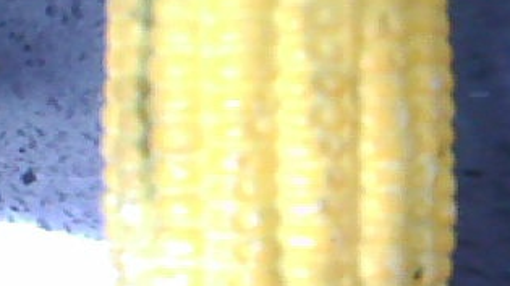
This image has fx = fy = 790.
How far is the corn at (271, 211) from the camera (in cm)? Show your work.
Actual size ≈ 4.4 cm
Endpoints: (105, 214), (453, 209)
Apparent size = √((453 − 105)² + (214 − 209)²) = 348 px
Depth = focal length × actual size ÷ apparent size = 790 × 4.4 ÷ 348 = 10.0 cm
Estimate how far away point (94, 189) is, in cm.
17.1
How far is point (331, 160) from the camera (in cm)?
9.1
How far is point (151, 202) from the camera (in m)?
0.095
